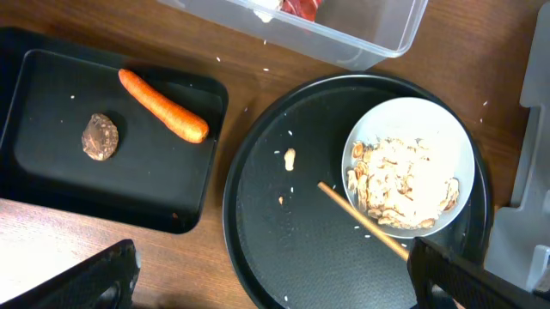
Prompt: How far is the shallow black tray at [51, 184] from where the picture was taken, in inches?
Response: 13.5

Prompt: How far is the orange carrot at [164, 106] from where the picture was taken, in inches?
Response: 13.2

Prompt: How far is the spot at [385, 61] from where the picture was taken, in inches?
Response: 15.5

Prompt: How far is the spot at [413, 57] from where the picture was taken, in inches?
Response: 15.7

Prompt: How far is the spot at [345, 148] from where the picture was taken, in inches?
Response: 14.2

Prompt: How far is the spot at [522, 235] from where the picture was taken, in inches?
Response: 14.2

